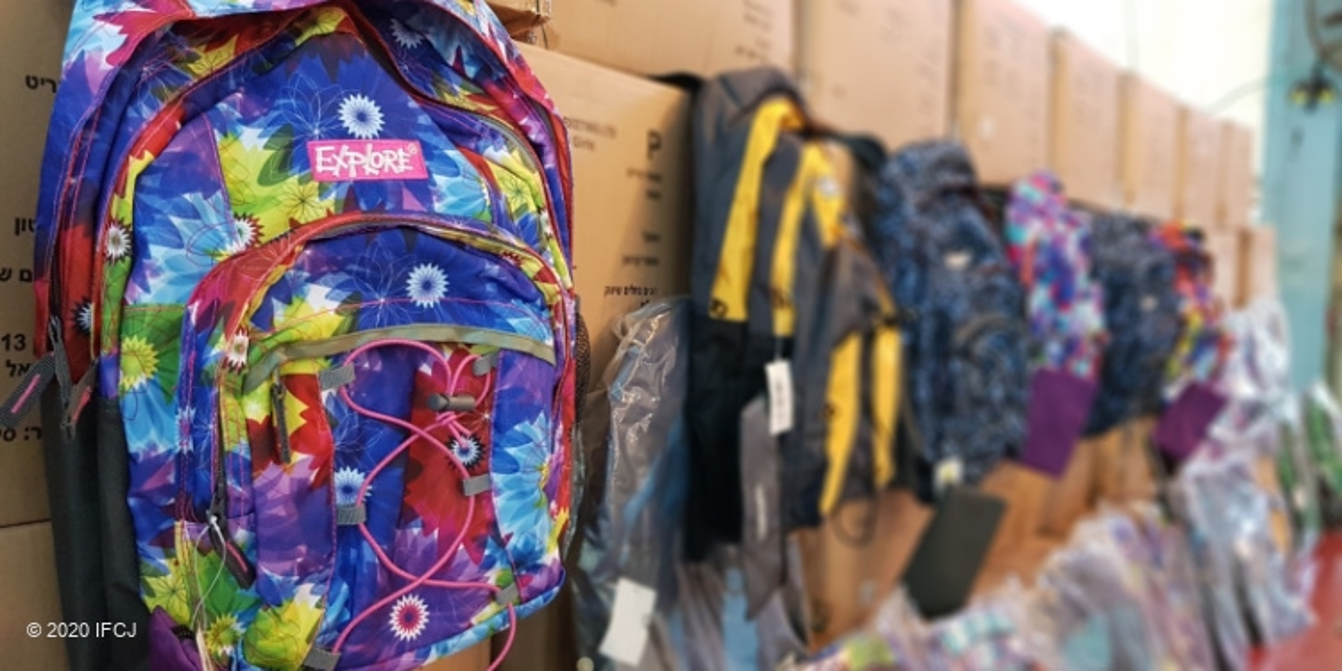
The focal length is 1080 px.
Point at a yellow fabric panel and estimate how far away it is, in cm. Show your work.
Location: (748, 210)
Opposite edges: (721, 319), (777, 99)
Size in pixels = sqrt((777 - 721)^2 + (319 - 99)^2) = 227 px
Real size ≈ 20.9 cm
Depth = focal length * real size / size in pixels = 1080 * 20.9 / 227 = 99.4 cm
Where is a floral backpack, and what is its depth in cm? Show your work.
Location: (1056, 315)
Opposite edges: (1045, 172), (1063, 469)
Size in pixels = sqrt((1063 - 1045)^2 + (469 - 172)^2) = 298 px
Real size ≈ 44.0 cm
Depth = focal length * real size / size in pixels = 1080 * 44.0 / 298 = 159.5 cm
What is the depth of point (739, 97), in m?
1.008
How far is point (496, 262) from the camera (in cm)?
72.4
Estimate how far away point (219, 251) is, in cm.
67.3
